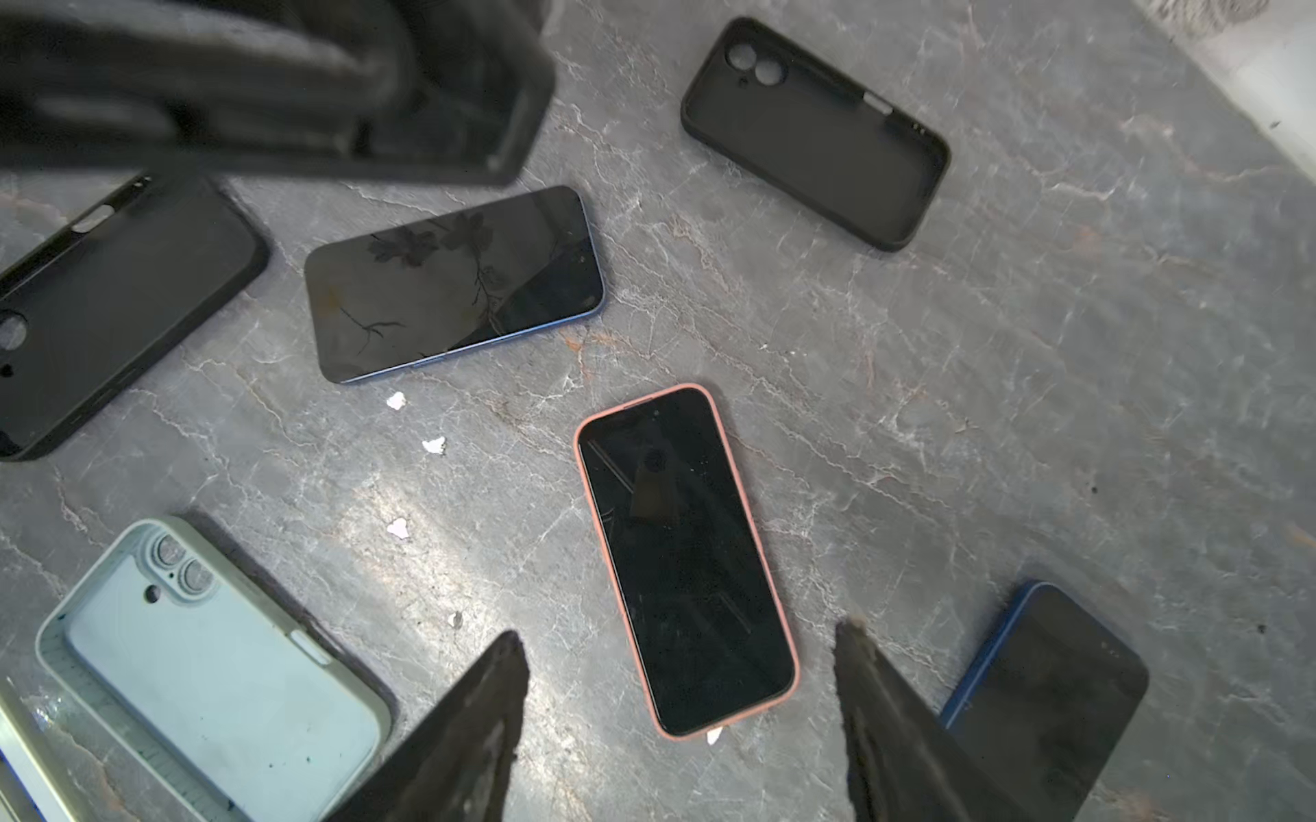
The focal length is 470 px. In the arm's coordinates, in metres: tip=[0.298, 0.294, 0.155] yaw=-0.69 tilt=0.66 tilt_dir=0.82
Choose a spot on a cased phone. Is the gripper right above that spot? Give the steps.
Cased phone: pixel (684, 562)
Spot straight below the gripper: (657, 562)
Error right in the picture ≈ 0.013 m
Error up in the picture ≈ 0.000 m
Picture right, in the arm's axes = (cos(yaw), sin(yaw)) = (cos(-0.69), sin(-0.69)) = (0.771, -0.637)
Picture up, in the arm's axes = (-sin(yaw), cos(yaw)) = (0.637, 0.771)
Move = error right × picture right + error up × picture up = 0.013 × (0.771, -0.637) + 0.000 × (0.637, 0.771) = (0.010, -0.008) m
Target = tip + move = (0.298, 0.294) + (0.010, -0.008) = (0.308, 0.286) m
Distance to move = √(0.010² + (-0.008)²) = 0.013 m
Lined up (within 0.02 m)? 0.013 < 0.02, so yes
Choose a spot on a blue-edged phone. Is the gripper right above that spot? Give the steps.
Blue-edged phone: pixel (456, 285)
Spot straight below the gripper: (657, 562)
Error right in the picture ≈ -0.105 m
Error up in the picture ≈ 0.131 m
Picture right, in the arm's axes = (cos(yaw), sin(yaw)) = (cos(-0.69), sin(-0.69)) = (0.771, -0.637)
Picture up, in the arm's axes = (-sin(yaw), cos(yaw)) = (0.637, 0.771)
Move = error right × picture right + error up × picture up = -0.105 × (0.771, -0.637) + 0.131 × (0.637, 0.771) = (0.002, 0.168) m
Target = tip + move = (0.298, 0.294) + (0.002, 0.168) = (0.300, 0.462) m
Distance to move = √(0.002² + 0.168²) = 0.168 m
Lined up (within 0.02 m)? 0.168 ≥ 0.02, so no
